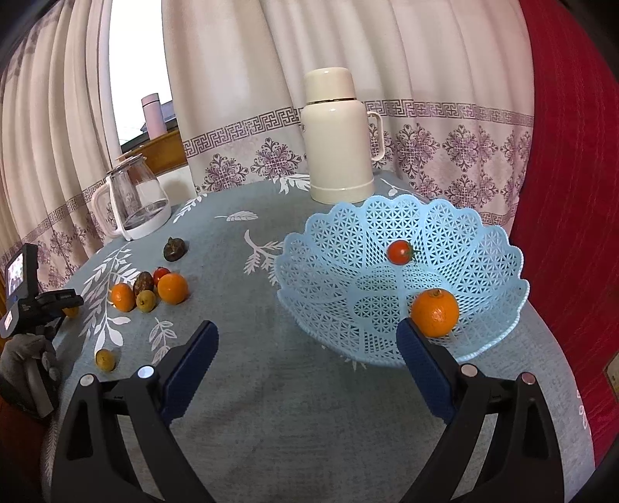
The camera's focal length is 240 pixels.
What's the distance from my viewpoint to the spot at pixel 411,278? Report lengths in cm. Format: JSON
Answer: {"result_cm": 22.4}
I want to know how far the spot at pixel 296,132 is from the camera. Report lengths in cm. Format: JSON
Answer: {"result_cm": 56.4}
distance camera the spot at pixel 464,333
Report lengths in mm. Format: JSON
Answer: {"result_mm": 145}
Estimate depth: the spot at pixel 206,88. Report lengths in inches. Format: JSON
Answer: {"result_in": 19.2}
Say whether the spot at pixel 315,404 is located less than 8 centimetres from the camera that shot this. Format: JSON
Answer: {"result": false}
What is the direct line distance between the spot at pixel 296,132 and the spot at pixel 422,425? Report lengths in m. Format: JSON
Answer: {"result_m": 0.631}
